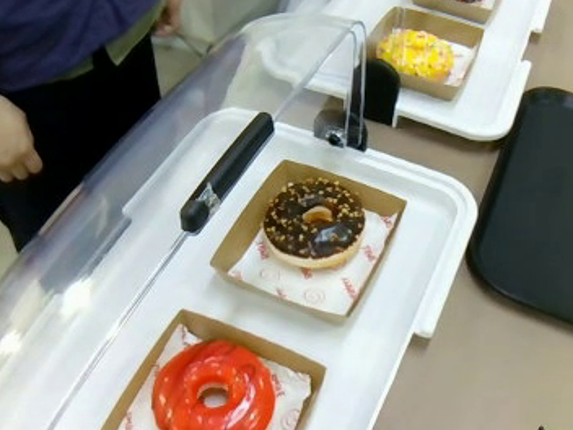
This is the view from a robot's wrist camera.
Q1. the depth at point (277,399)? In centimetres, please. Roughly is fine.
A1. Point (277,399) lies at roughly 45 centimetres from the camera.

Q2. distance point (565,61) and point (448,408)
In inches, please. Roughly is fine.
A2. The direct distance between point (565,61) and point (448,408) works out to 22 inches.

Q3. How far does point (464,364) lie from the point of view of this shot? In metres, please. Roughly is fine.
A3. The camera sees point (464,364) at a depth of 0.47 metres.

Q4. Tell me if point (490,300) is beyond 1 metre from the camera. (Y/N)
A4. N

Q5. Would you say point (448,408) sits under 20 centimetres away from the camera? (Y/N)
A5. N

